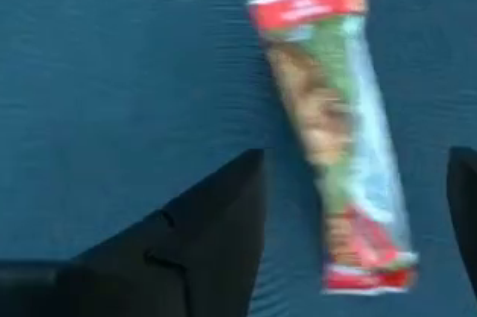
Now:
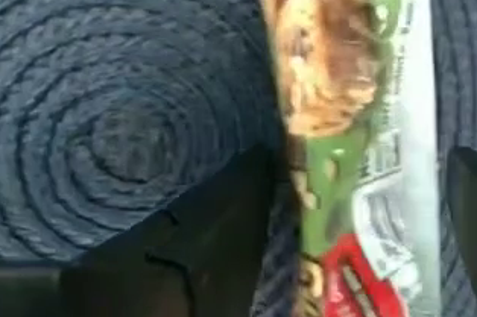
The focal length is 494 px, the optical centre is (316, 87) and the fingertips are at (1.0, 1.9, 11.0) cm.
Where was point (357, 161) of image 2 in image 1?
[349, 167]
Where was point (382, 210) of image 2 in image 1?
[369, 187]
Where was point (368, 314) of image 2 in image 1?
[370, 237]
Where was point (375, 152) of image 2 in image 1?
[357, 160]
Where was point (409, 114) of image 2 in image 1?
[371, 139]
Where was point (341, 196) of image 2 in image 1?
[343, 185]
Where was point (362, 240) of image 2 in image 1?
[360, 204]
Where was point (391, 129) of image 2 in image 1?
[363, 148]
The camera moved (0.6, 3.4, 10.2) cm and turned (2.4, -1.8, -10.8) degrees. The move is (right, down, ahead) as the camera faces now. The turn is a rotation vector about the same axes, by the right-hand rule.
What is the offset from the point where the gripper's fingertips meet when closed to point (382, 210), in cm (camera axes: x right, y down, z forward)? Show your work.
Match in image 1: (369, 187)
Lens distortion: too large to triangulate
Depth ≈ 9.5 cm
Right of the camera = (x - centre x) * depth / focal length = (382 - 316) * 9.5 / 494 = 1.3 cm
Down from the camera = (y - centre y) * depth / focal length = (210 - 87) * 9.5 / 494 = 2.4 cm
Offset = (right, down, depth) - fingertips = (1.3, 2.4, 9.5) - (1.0, 1.9, 11.0) = (0.3, 0.5, -1.5) cm
Would the fingertips close on that exact spot? yes
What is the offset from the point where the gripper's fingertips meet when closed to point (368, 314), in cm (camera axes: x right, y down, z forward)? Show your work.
Match in image 1: (370, 237)
Lens distortion: too large to triangulate
Depth ≈ 9.7 cm
Right of the camera = (x - centre x) * depth / focal length = (368 - 316) * 9.7 / 494 = 1.0 cm
Down from the camera = (y - centre y) * depth / focal length = (314 - 87) * 9.7 / 494 = 4.5 cm
Offset = (right, down, depth) - fingertips = (1.0, 4.5, 9.7) - (1.0, 1.9, 11.0) = (0.0, 2.6, -1.3) cm
Would the fingertips close on that exact spot? no
